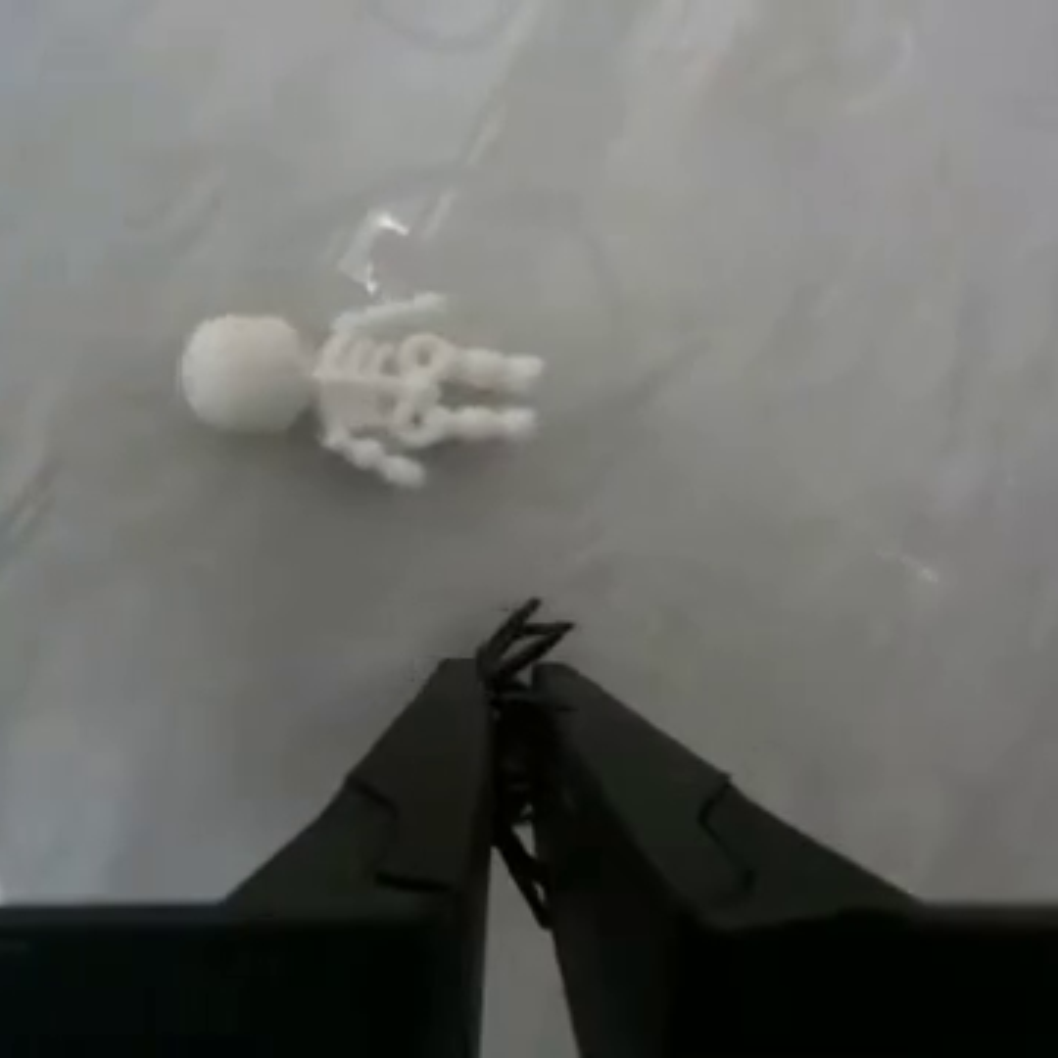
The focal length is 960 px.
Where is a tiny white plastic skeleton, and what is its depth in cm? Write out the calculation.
Location: (377, 380)
Opposite edges: (199, 415), (537, 377)
Apparent size = sqrt((537 - 199)^2 + (415 - 377)^2) = 340 px
True size ≈ 3.2 cm
Distance = focal length * true size / apparent size = 960 * 3.2 / 340 = 9.0 cm
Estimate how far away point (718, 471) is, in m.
0.105
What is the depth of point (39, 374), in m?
0.089
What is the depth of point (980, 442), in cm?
11.2
